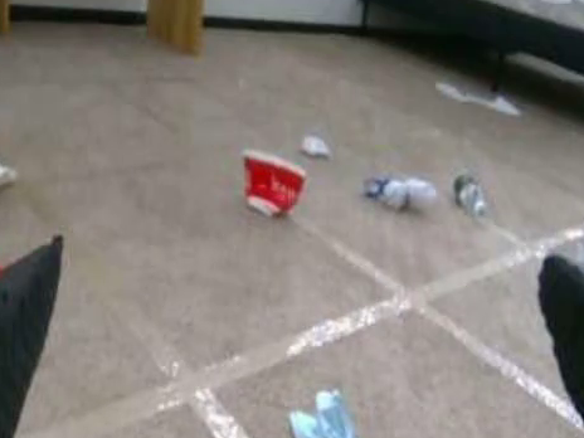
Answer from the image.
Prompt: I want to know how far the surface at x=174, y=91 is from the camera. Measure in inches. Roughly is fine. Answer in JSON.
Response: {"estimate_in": 84}

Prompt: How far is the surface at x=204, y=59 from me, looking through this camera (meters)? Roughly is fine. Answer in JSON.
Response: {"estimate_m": 2.62}

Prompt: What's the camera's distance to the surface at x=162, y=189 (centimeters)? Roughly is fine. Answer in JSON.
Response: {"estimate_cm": 146}

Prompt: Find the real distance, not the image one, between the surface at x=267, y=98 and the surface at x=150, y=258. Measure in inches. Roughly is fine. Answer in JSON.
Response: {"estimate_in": 48}

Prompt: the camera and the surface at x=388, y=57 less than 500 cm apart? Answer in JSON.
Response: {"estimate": true}

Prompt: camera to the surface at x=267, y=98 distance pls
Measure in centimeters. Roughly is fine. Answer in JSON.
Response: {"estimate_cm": 232}

